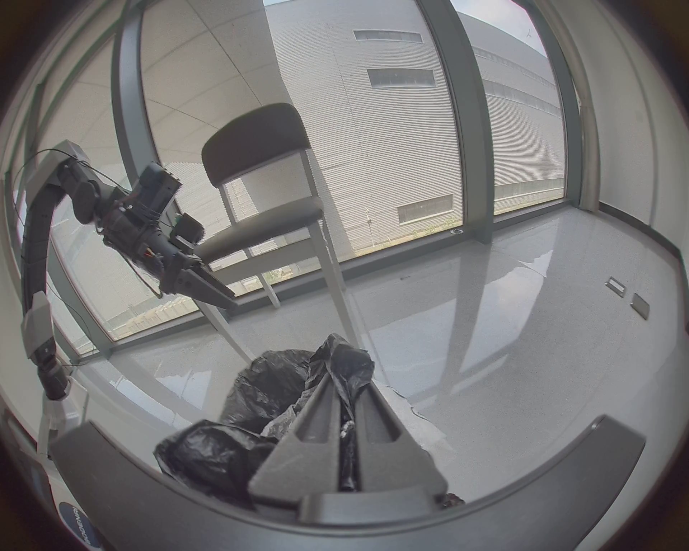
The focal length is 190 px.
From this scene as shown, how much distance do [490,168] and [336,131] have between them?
747 millimetres

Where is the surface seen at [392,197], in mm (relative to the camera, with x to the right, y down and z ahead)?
(241, -388, 857)

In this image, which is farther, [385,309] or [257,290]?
[257,290]

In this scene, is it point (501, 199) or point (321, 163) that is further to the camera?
point (501, 199)

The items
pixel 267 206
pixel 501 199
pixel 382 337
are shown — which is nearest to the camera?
pixel 382 337

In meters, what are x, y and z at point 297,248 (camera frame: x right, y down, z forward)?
(-0.093, -0.056, 0.369)

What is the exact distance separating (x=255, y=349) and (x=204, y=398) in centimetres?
27.3

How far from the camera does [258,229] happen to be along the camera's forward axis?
319 millimetres

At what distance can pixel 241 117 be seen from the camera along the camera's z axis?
0.472 metres

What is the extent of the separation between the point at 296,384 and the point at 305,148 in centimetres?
69.0

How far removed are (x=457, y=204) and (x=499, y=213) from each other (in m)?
0.395

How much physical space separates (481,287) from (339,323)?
0.582 metres

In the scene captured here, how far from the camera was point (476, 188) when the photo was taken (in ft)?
2.580

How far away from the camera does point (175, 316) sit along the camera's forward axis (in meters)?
0.903

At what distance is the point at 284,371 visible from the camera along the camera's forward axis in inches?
11.75

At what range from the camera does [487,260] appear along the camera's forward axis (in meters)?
0.757

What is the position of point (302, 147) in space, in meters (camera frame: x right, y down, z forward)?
(-0.143, -0.444, 0.555)

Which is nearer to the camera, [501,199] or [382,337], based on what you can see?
[382,337]

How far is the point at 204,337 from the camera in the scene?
0.802 m

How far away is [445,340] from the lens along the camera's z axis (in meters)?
0.507

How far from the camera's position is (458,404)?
1.137 feet

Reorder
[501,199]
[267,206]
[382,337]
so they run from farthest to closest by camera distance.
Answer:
[501,199] > [267,206] > [382,337]

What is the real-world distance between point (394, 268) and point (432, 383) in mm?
596
